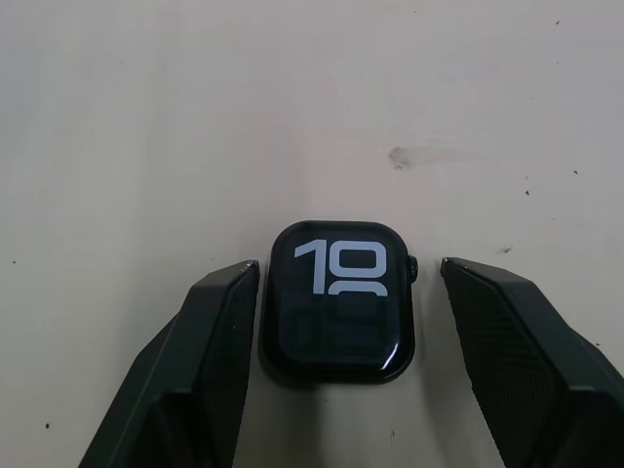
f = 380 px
Input: Quick one: depth of the spot at pixel x=396, y=240? Use a full sentence.
Output: Relative to the camera, the spot at pixel x=396, y=240 sits at a depth of 0.102m.
Input: Check whether the distance from the camera to the spot at pixel x=211, y=343 is below 0.039m. (yes/no)
Output: No
Input: What distance is the spot at pixel x=155, y=349 from the camera at? Use a full sentence.
Output: The spot at pixel x=155, y=349 is at a depth of 0.065m.
Input: Which one's further back, the spot at pixel x=339, y=328 or the spot at pixel x=132, y=246? Use a full sentence.
Output: Of the spot at pixel x=339, y=328 and the spot at pixel x=132, y=246, the one with the larger depth is the spot at pixel x=132, y=246.
